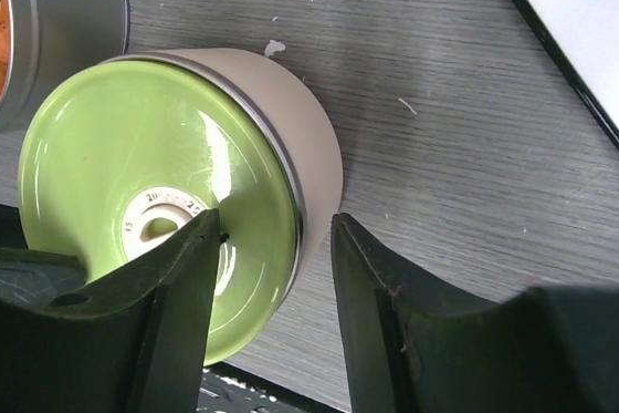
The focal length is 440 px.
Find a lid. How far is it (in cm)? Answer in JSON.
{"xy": [136, 146], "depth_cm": 15.4}
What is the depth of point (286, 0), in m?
0.189
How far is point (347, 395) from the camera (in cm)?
23.8
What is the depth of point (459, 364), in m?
0.051
